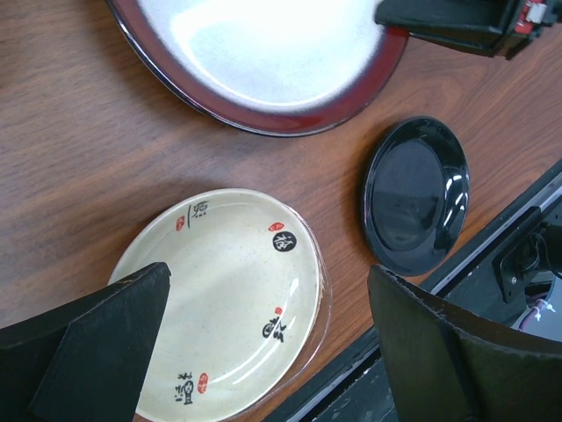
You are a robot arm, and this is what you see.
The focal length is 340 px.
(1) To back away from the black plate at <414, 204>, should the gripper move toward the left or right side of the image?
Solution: Left
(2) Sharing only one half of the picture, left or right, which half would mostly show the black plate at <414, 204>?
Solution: Right
